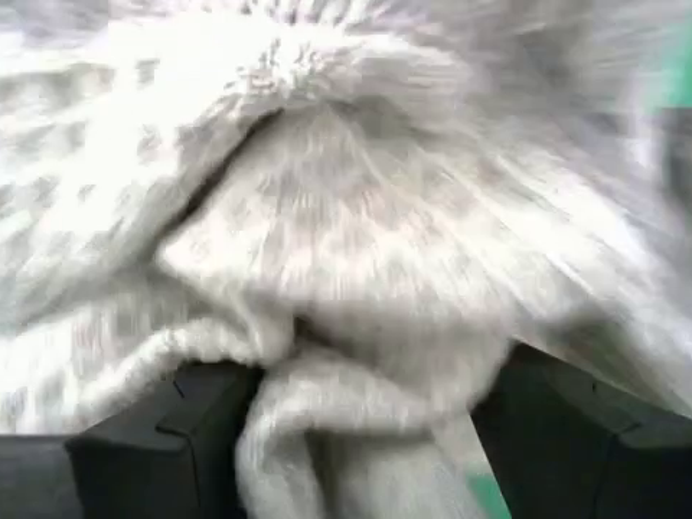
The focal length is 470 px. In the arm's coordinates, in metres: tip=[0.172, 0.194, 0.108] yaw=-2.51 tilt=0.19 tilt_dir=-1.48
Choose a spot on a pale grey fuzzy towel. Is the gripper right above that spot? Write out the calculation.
Pale grey fuzzy towel: pixel (345, 260)
Going straight down, the gripper lands at: (363, 345)
Offset right in the image ≈ -0.008 m
Offset up in the image ≈ 0.025 m
Image right, in the arm's axes = (cos(yaw), sin(yaw)) = (cos(-2.51), sin(-2.51)) = (-0.807, -0.590)
Image up, in the arm's axes = (-sin(yaw), cos(yaw)) = (0.590, -0.807)
Move = offset right * image right + offset up * image up = -0.008 * (-0.807, -0.590) + 0.025 * (0.590, -0.807) = (0.021, -0.015) m
Goal = tip + move = (0.172, 0.194) + (0.021, -0.015) = (0.193, 0.179) m
Length of the move = sqrt(0.021^2 + (-0.015)^2) = 0.026 m
Lined up (within 0.02 m)? 0.026 >= 0.02, so no
